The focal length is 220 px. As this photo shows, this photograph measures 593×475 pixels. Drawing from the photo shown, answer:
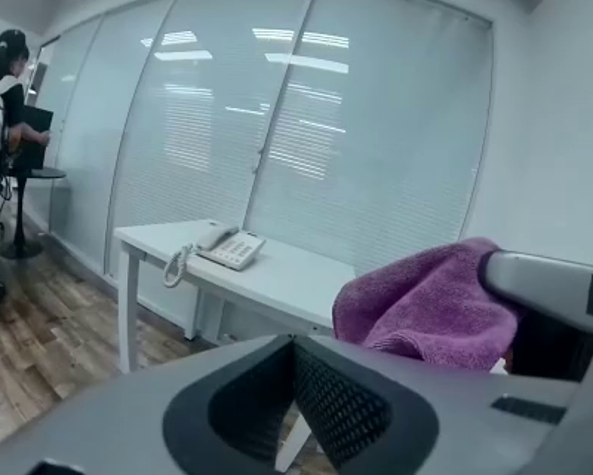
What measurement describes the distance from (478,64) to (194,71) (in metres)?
1.678

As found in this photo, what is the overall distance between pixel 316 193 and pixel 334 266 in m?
0.373

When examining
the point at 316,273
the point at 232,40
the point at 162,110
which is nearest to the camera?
the point at 316,273

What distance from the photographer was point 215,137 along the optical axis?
1.165 metres

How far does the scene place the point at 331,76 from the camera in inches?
39.55

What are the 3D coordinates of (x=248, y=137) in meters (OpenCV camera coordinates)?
(-0.260, -0.538, 1.126)

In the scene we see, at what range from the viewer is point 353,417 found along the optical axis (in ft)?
0.217

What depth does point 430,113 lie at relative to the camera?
0.931m

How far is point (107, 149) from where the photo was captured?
1.358 meters

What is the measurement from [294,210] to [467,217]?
878 millimetres

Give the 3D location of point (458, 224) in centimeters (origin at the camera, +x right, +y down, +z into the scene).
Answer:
(80.7, -5.5, 97.7)

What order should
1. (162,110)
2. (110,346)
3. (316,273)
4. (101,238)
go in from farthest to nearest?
(101,238) → (162,110) → (110,346) → (316,273)

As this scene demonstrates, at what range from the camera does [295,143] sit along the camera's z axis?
1.090 meters

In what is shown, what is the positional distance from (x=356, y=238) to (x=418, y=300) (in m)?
0.987

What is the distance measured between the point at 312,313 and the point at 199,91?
139.4 cm

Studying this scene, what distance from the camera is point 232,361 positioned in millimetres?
81

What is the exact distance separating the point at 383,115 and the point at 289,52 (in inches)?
24.66

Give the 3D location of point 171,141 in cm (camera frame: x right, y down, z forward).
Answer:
(-78.9, -59.5, 123.2)

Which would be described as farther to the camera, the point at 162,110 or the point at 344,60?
the point at 162,110

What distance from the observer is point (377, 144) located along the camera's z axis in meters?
1.011

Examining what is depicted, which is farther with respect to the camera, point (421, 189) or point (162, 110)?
point (162, 110)

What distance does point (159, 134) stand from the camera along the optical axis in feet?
4.090

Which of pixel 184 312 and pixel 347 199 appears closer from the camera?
pixel 347 199
